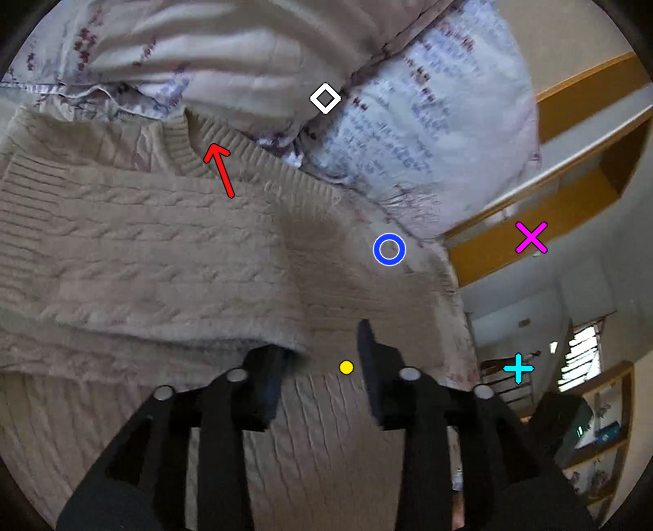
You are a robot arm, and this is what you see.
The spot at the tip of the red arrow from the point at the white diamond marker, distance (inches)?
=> 4.8 inches
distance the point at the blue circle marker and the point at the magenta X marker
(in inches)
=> 61.4 inches
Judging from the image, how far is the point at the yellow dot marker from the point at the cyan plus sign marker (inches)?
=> 174.7 inches
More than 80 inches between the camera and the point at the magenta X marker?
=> nope
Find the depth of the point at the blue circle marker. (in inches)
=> 13.9 inches
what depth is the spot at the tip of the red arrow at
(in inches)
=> 6.9 inches
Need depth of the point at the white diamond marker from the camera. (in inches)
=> 8.3 inches
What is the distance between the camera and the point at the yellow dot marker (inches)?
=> 7.6 inches
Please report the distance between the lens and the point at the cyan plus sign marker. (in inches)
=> 115.0 inches
